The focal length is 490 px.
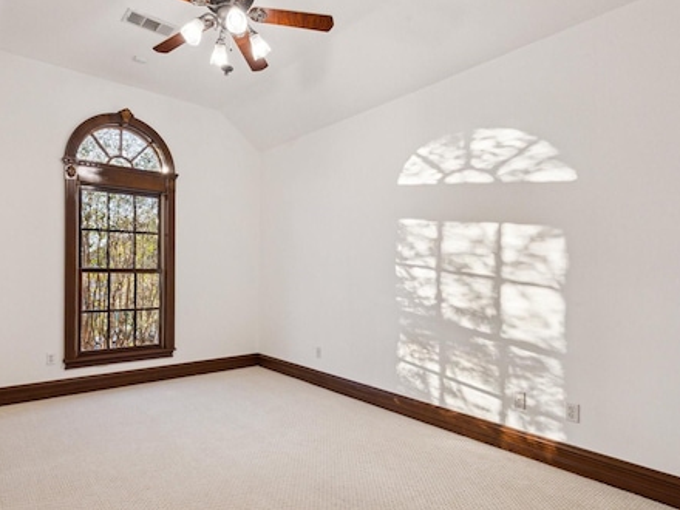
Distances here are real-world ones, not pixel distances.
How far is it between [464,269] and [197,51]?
2855 mm

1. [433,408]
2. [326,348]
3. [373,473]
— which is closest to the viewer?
[373,473]

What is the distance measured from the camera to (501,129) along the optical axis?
3.63 m

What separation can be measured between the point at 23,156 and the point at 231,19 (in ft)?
8.96

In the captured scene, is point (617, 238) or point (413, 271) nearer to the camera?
point (617, 238)

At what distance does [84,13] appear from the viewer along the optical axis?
338cm

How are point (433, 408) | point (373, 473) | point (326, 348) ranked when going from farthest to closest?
point (326, 348), point (433, 408), point (373, 473)

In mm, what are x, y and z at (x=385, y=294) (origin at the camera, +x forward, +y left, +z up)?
(4392, -389, -356)

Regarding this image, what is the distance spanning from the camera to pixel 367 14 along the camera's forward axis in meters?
3.57

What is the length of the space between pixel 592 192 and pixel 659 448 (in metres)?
1.50

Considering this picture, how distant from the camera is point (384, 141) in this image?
4465 mm

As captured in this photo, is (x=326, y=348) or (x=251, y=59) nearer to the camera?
(x=251, y=59)

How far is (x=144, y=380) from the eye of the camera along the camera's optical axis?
4.77 meters

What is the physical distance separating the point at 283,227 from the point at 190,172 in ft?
3.95

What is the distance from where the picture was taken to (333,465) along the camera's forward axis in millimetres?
3006

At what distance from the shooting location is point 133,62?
4233 millimetres

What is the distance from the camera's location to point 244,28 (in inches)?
103

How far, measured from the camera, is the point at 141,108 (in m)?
4.87

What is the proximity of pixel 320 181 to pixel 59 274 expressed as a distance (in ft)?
8.88

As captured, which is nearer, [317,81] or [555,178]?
[555,178]

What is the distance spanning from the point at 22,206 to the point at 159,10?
2.12m

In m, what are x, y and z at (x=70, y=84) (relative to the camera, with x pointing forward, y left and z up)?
(4.36, 2.53, 1.60)

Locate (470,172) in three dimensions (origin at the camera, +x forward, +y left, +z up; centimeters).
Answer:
(380, -95, 61)
